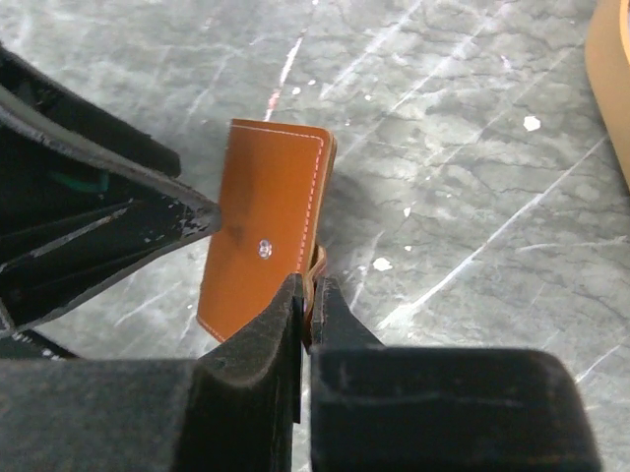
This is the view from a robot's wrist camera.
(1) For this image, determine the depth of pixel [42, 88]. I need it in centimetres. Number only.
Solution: 16.3
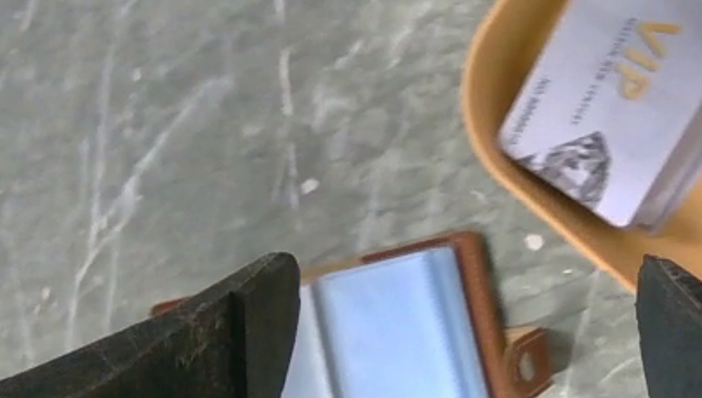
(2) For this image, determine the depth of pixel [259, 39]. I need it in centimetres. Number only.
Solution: 36.6
